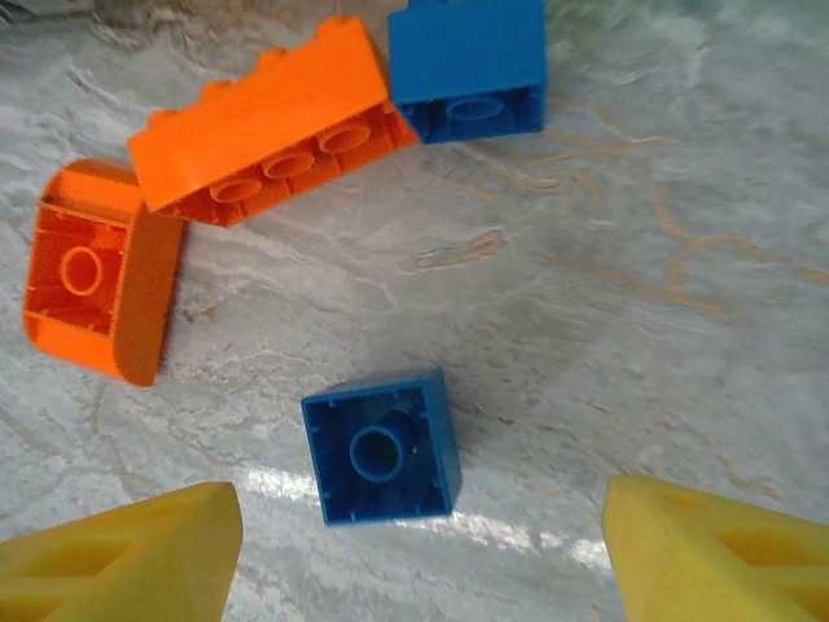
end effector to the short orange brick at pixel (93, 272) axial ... 0.06 m.
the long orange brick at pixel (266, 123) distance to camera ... 0.11 m.
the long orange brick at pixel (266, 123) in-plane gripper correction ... Left 0.03 m, then up 0.06 m.
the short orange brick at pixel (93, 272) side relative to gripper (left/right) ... Left.
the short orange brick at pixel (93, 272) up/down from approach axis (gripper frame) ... Up 0.02 m.
